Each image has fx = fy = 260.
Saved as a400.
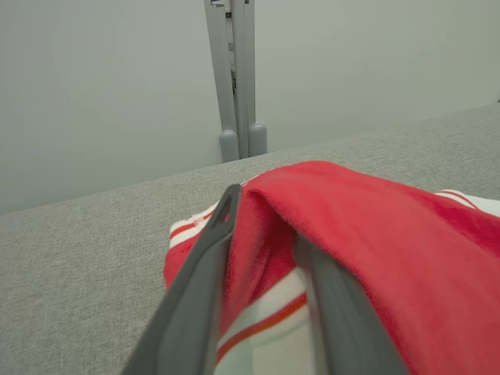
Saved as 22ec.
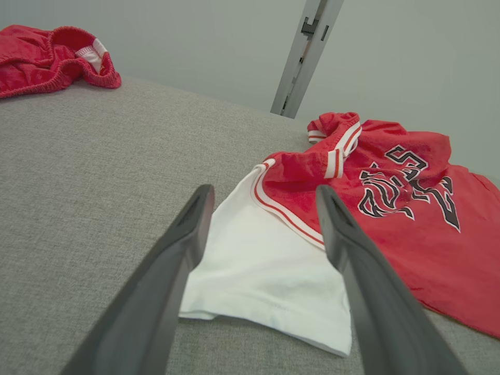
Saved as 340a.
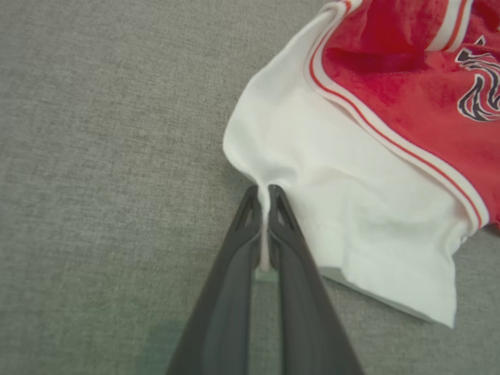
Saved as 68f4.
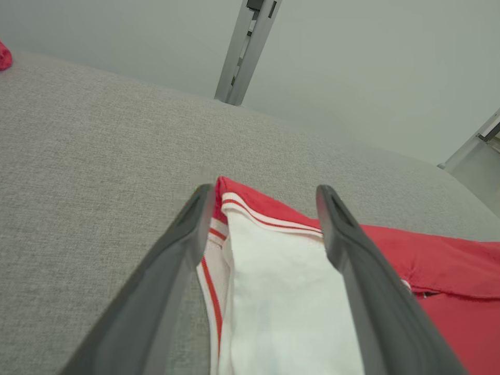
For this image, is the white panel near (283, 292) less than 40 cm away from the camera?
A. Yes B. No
A

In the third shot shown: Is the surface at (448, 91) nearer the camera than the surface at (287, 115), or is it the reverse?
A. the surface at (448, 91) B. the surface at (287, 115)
B

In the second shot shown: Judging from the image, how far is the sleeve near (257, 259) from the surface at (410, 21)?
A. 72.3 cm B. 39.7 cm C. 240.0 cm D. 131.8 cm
A

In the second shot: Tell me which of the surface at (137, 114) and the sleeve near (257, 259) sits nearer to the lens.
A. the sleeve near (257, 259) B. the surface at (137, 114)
A

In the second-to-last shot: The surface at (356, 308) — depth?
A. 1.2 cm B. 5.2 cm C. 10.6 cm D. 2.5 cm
C

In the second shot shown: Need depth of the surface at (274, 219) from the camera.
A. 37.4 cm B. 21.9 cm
B

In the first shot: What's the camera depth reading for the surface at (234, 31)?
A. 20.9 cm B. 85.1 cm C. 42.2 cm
C

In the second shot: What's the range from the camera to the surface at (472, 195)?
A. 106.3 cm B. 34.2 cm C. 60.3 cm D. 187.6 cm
B

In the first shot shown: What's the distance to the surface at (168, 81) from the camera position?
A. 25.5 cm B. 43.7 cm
B

